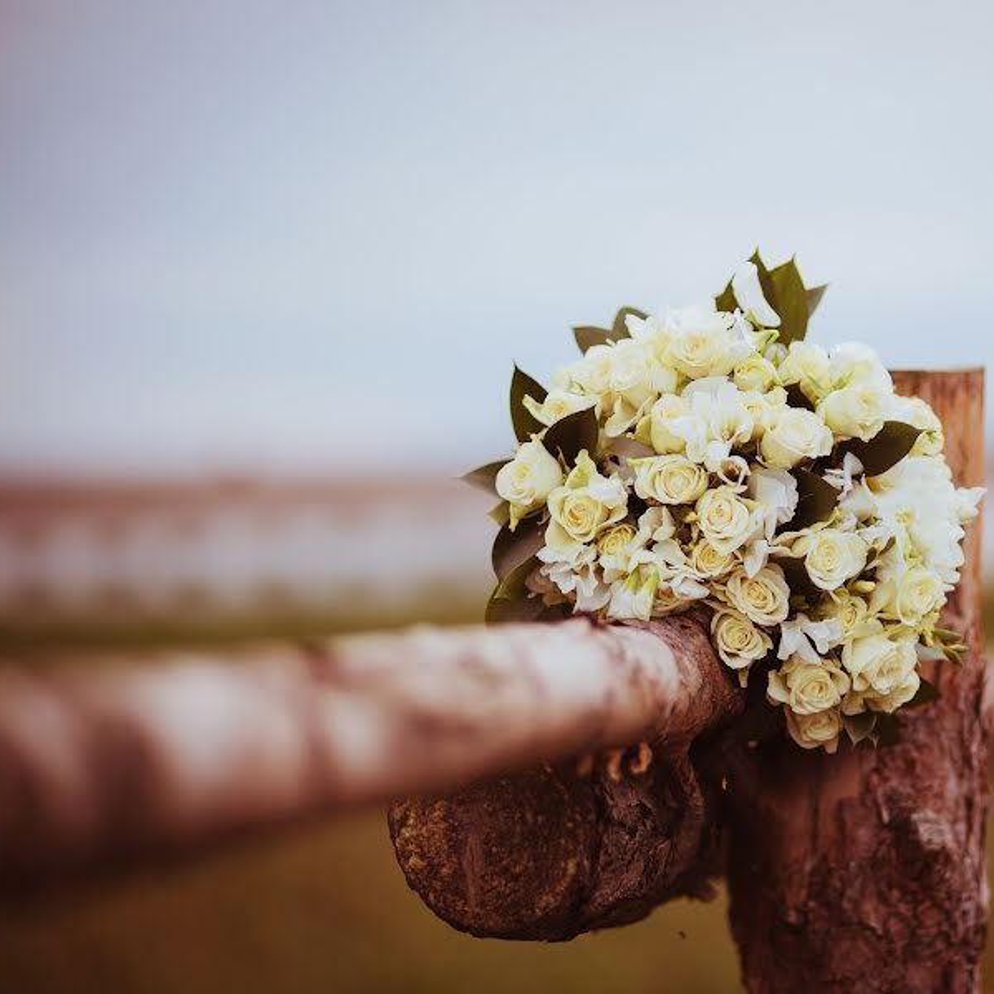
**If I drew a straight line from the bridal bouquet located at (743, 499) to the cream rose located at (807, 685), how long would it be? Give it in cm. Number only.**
9.8

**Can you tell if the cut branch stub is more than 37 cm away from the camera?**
yes

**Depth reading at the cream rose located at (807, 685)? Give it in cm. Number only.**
87.4

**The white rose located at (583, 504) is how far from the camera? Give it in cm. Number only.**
85.0

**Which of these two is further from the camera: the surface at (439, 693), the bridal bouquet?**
bridal bouquet

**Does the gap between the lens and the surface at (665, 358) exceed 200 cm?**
no

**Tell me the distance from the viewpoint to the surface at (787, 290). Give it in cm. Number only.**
93.7

